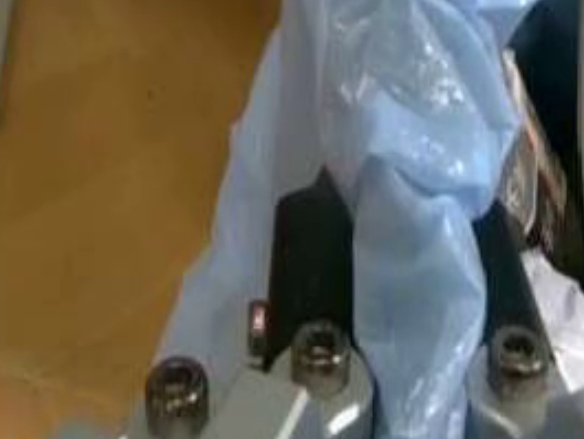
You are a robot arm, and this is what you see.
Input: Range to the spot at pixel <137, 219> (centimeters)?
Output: 98.4cm.
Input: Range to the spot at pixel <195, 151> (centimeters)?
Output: 105.4cm.
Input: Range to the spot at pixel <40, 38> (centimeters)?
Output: 101.8cm.
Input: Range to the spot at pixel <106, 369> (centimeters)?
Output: 90.0cm.
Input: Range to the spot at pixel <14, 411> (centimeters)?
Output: 84.6cm.
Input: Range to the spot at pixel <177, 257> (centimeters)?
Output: 98.1cm.
